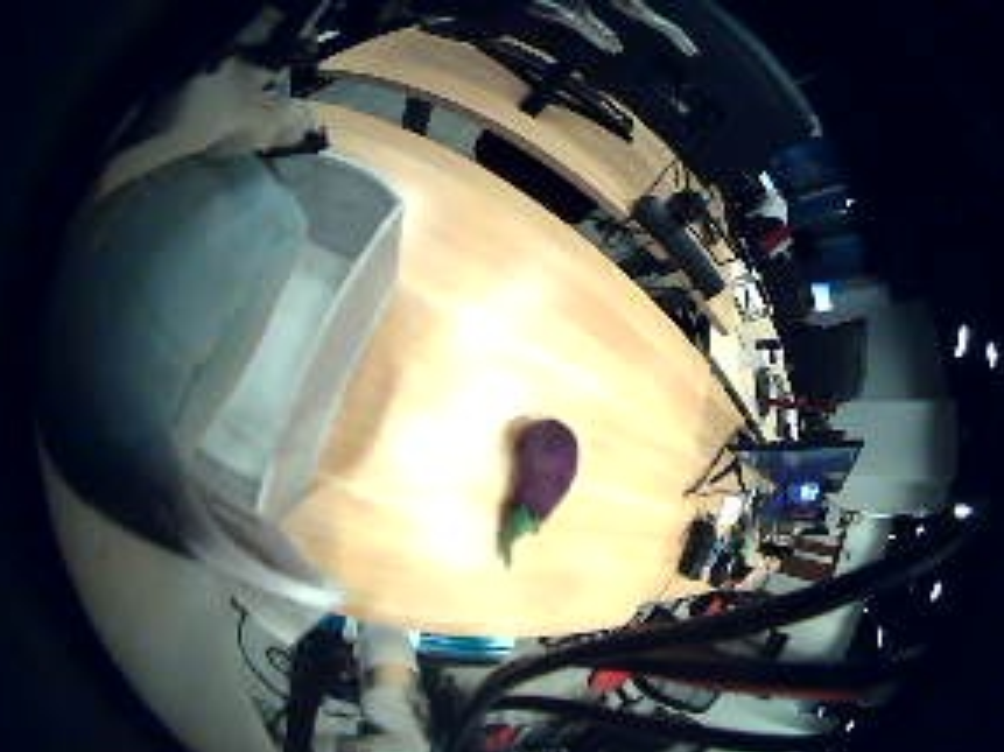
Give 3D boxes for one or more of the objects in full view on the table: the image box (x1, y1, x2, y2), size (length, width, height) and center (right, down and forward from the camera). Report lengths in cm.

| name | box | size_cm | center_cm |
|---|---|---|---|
| purple eggplant | [500, 420, 577, 563] | [20.9, 7.4, 7.3] | [4.1, 16.4, 34.4] |

